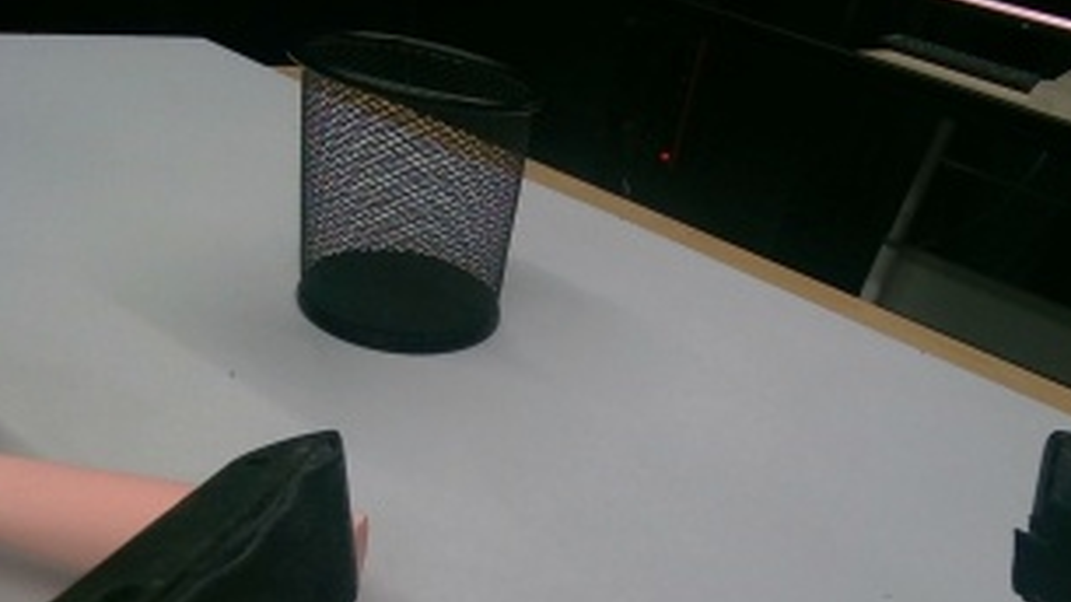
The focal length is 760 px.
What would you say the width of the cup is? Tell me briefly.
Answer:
About 8 centimetres across.
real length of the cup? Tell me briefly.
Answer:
13 centimetres.
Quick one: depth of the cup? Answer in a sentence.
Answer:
I'd say 25 centimetres.
